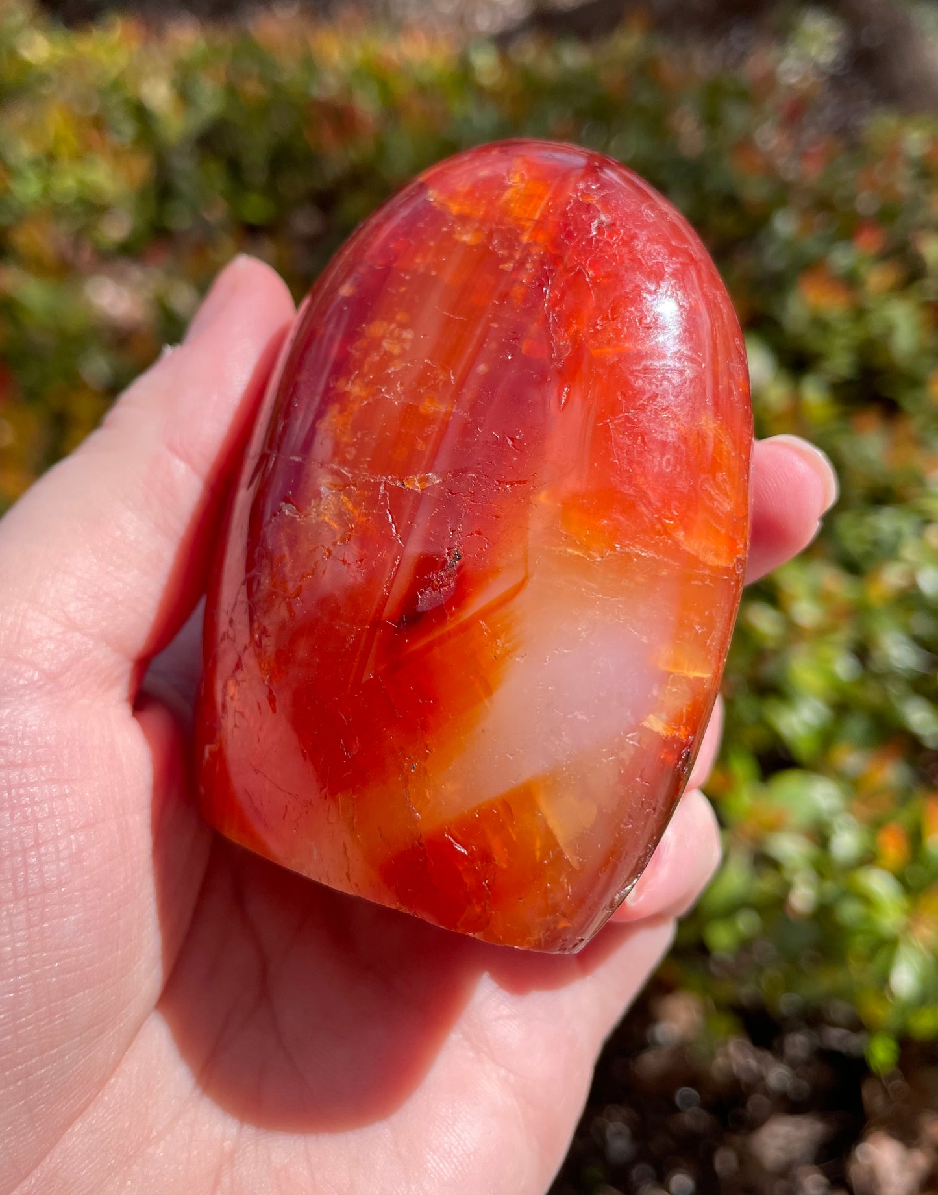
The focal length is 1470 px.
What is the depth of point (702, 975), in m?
0.242
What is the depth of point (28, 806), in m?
0.174
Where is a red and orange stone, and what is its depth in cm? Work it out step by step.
Pixel: (485, 554)
Edges: (413, 912), (569, 147)
Size in the image = √((569 - 413)² + (912 - 147)²) = 781 px
Actual size ≈ 8.7 cm
Depth = focal length × actual size / size in the image = 1470 × 8.7 / 781 = 16.4 cm
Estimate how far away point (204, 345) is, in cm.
20.1
